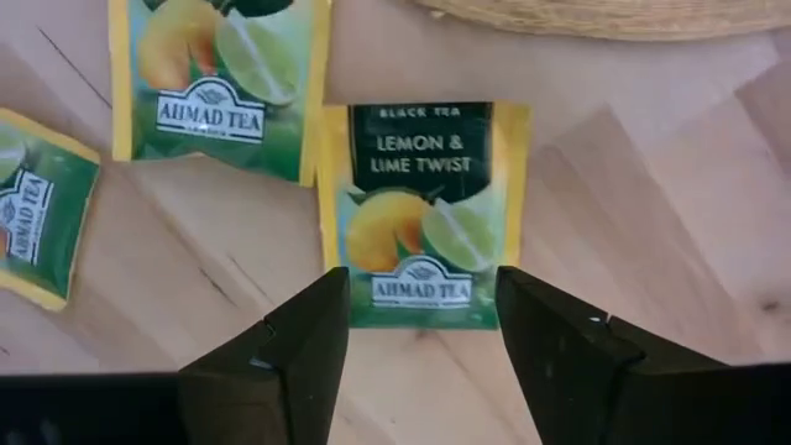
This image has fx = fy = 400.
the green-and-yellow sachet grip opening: 6.4 cm.
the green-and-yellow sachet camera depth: 12.7 cm.
